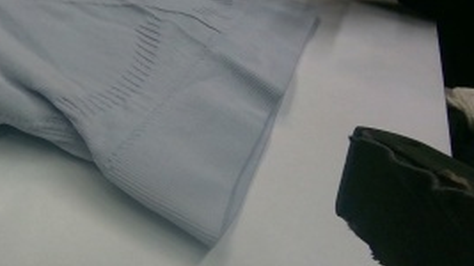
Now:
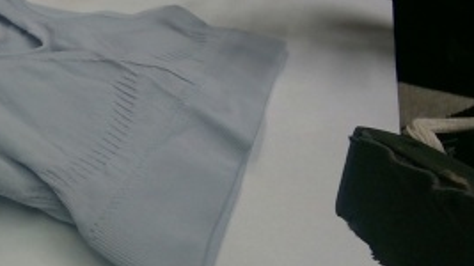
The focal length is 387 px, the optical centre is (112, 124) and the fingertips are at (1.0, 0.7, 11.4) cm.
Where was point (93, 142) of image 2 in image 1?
[112, 80]
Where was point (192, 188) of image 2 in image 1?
[218, 131]
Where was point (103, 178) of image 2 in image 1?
[123, 112]
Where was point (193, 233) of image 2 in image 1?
[219, 174]
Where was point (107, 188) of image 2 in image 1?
[127, 121]
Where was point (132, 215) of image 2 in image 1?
[153, 148]
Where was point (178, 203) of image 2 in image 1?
[203, 143]
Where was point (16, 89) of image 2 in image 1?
[34, 25]
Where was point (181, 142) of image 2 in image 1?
[207, 87]
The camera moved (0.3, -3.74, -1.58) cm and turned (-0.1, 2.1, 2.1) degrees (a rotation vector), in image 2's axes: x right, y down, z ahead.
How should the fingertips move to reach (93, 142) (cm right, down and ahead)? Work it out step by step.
In image 1: (112, 80)
Lens distortion: small
Without the rotation = (112, 80) rotated by (0.1, -2.1, -2.1) degrees = (96, 80)
Shift in y = 80 - 142 = -62 px
Pixels from centre = 80 - 124 = -44 px
Depth = (focal length × move down - pixels from centre × move ahead) / shift = (387 × (-3.74) - (-44) × (-1.58)) / (-62) = (-1447.38 - 69.52) / (-62) = -1516.9 / (-62) = 24.5 cm
Right of the camera = (x - centre x) × depth / focal length = (93 - 112) × 24.5 / 387 = -1.2 cm
Down from the camera = (y - centre y) × depth / focal length = (142 - 124) × 24.5 / 387 = 1.1 cm
Offset = (right, down, depth) - fingertips = (-1.2, 1.1, 24.5) - (1.0, 0.7, 11.4) = (-2.2, 0.4, 13.1) cm
Between the fingers? no
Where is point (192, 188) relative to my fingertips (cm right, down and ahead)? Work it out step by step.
In image 1: (218, 131)
Lens distortion: small
Without the rotation = (218, 131) rotated by (0.1, -2.1, -2.1) degrees = (203, 127)
Shift in y = 127 - 188 = -61 px
Pixels from centre = 127 - 124 = 3 px
Depth = (focal length × move down - pixels from centre × move ahead) / shift = (387 × (-3.74) - 3 × (-1.58)) / (-61) = (-1447.38 - (-4.74)) / (-61) = -1442.64 / (-61) = 23.6 cm
Right of the camera = (x - centre x) × depth / focal length = (192 - 112) × 23.6 / 387 = 4.9 cm
Down from the camera = (y - centre y) × depth / focal length = (188 - 124) × 23.6 / 387 = 3.9 cm
Offset = (right, down, depth) - fingertips = (4.9, 3.9, 23.6) - (1.0, 0.7, 11.4) = (3.9, 3.2, 12.2) cm
Between the fingers? no
